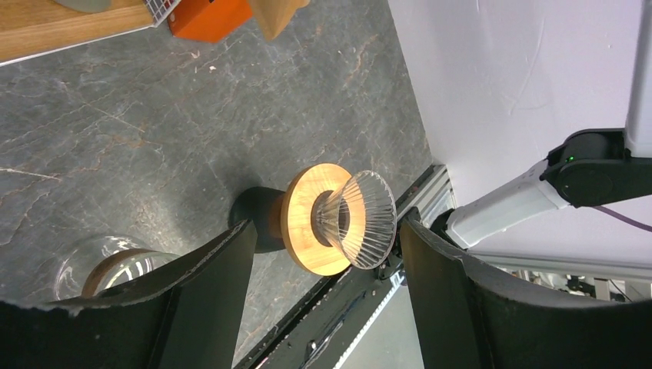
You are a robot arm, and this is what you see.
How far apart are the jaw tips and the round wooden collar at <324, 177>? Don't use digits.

Two hundred nine millimetres.

